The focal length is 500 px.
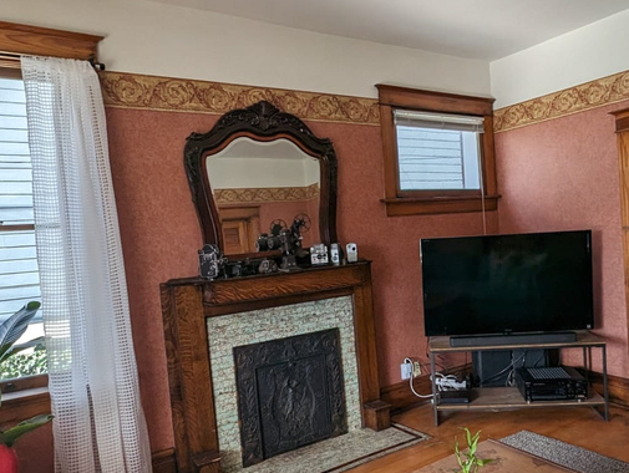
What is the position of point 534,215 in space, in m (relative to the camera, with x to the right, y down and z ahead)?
(1.85, -0.16, 3.95)

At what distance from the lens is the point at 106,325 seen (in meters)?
2.79

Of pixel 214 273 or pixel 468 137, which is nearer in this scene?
pixel 214 273

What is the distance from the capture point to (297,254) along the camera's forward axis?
11.2 ft

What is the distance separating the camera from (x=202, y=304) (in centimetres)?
304

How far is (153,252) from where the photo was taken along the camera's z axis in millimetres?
3099

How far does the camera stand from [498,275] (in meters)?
3.50

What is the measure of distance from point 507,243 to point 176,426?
2482mm

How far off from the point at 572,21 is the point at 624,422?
283 centimetres

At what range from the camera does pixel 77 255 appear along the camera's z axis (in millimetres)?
2771

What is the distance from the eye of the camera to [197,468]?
2914 mm

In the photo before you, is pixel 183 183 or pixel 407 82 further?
pixel 407 82

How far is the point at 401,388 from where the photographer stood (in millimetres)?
3779

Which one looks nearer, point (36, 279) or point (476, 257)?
point (36, 279)

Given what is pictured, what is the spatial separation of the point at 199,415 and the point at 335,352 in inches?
37.8

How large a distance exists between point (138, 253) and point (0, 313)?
0.70 m

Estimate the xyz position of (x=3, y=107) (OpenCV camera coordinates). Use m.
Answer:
(-1.54, -0.64, 2.84)

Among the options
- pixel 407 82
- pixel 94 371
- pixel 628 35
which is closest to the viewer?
pixel 94 371

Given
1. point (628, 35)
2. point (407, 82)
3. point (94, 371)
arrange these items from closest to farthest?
point (94, 371), point (628, 35), point (407, 82)

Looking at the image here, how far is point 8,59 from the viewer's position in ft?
9.20

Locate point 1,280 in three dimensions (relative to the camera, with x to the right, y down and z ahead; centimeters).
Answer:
(-154, 24, 279)

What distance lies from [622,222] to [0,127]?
150 inches

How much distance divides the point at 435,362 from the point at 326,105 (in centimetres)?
203
